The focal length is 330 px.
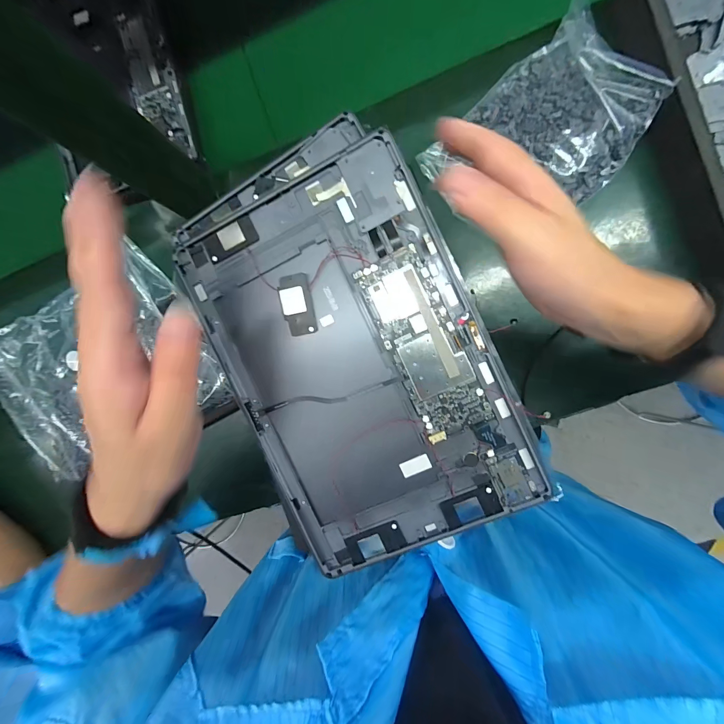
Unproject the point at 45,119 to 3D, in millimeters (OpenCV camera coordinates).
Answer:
(-227, -174, 236)

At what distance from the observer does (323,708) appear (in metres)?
0.16

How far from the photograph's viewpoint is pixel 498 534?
0.793 ft

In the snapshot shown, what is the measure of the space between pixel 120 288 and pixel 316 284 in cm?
10.7

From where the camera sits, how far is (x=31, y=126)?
9.08 inches

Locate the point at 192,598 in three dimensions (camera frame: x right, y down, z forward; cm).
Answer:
(-14.9, 20.7, 28.8)

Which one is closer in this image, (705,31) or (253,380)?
(253,380)

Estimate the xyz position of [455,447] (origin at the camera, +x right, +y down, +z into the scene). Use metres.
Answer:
(0.062, 0.057, 0.219)

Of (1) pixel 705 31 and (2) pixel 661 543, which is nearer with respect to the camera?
(2) pixel 661 543

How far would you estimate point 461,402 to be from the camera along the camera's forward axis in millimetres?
214

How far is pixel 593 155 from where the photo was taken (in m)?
0.32

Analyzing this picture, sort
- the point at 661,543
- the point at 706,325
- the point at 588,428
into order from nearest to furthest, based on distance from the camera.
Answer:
the point at 706,325
the point at 661,543
the point at 588,428

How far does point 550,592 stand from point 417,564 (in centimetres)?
7.9

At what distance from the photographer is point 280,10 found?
1.516 feet

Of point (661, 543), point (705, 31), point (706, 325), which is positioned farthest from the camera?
point (705, 31)

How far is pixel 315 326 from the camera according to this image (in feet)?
0.73

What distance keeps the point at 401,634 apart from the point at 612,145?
43.7cm

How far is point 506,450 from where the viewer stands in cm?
21.4

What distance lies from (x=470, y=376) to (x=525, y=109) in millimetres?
297

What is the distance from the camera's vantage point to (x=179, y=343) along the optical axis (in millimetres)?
159

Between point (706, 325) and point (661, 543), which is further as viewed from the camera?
point (661, 543)

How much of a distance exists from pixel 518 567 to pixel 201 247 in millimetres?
303
